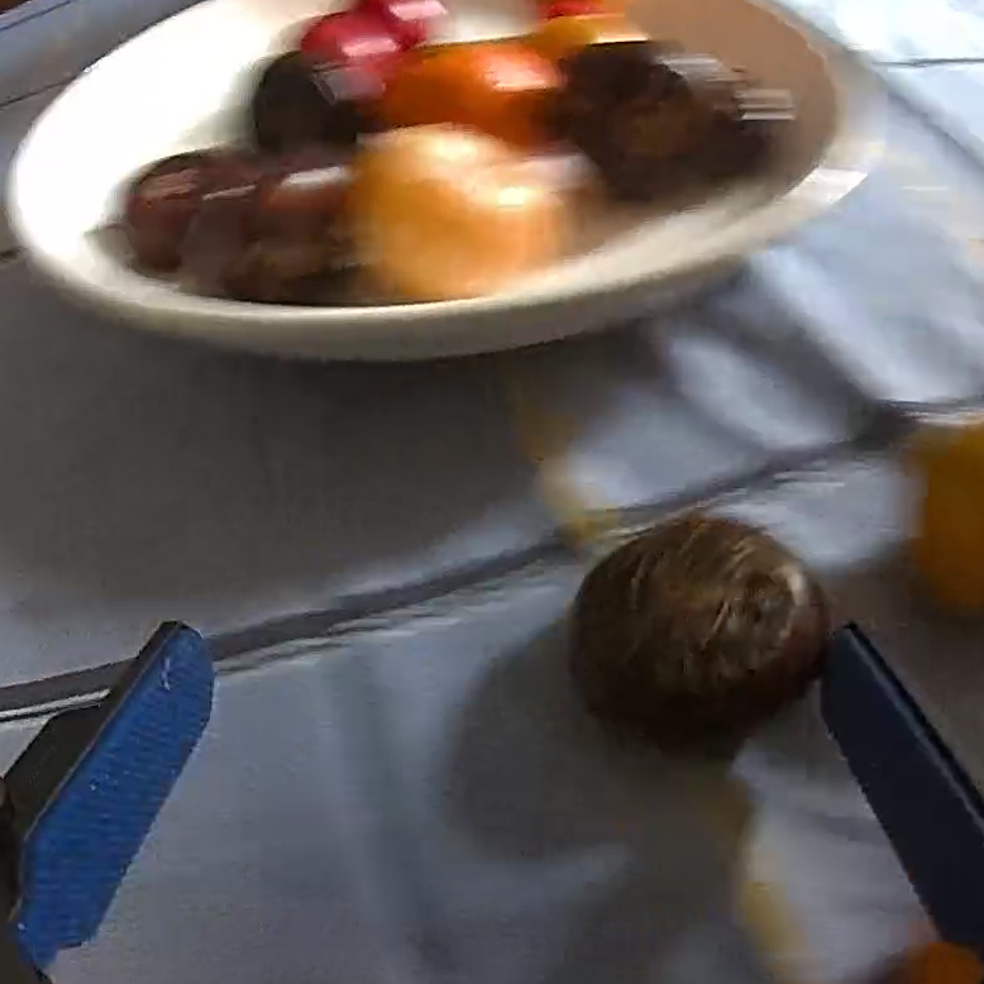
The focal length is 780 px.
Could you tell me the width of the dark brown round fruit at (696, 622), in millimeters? 41 millimeters
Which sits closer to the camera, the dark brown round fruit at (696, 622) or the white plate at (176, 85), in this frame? The dark brown round fruit is nearer.
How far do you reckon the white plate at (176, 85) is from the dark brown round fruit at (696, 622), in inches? approx 10.3 inches
